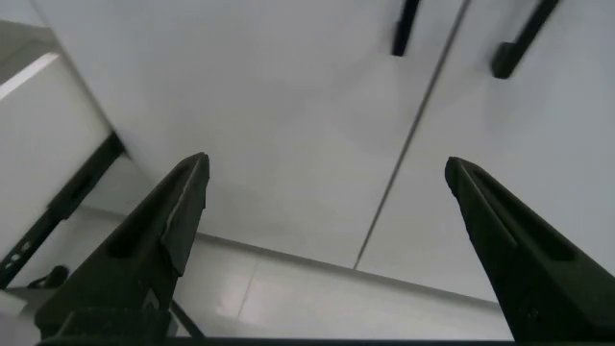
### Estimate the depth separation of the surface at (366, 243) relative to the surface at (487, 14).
approx. 30.4 cm

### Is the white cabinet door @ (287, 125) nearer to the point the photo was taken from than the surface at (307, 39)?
no

